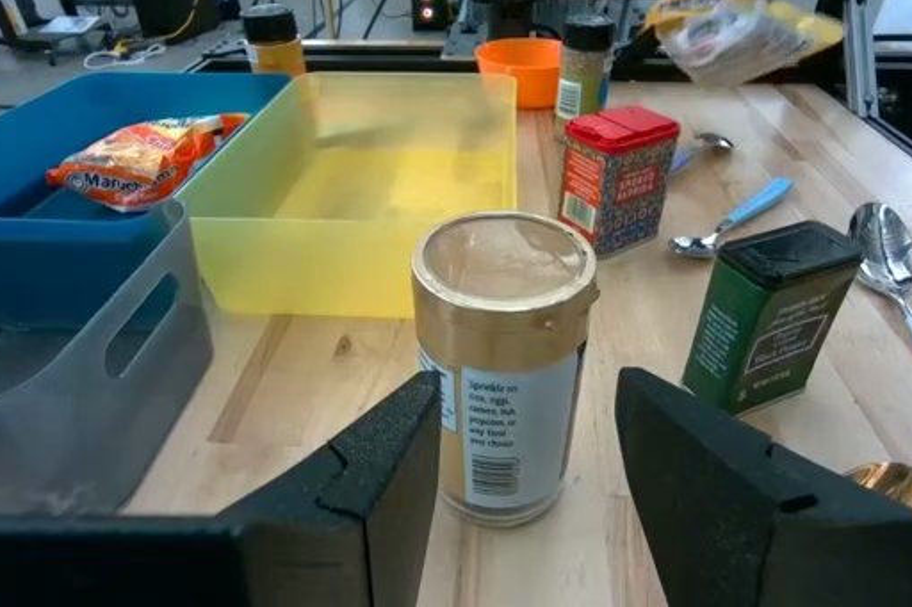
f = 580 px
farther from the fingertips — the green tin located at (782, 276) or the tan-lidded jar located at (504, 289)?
The green tin
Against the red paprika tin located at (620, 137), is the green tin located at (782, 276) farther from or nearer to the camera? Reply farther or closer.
Closer
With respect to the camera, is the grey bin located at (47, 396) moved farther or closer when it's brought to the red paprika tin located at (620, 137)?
Farther
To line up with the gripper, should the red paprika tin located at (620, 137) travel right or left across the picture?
Left
